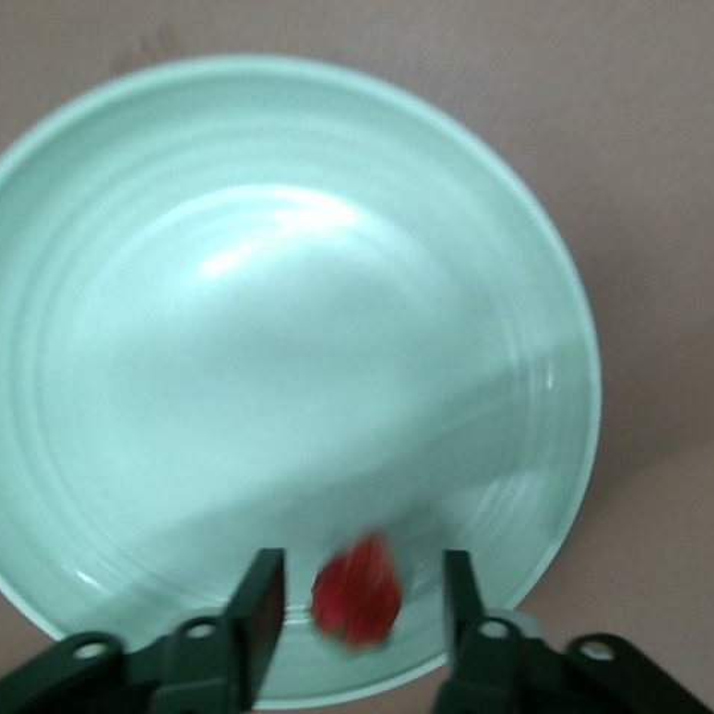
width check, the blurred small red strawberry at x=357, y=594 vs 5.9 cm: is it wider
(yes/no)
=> no
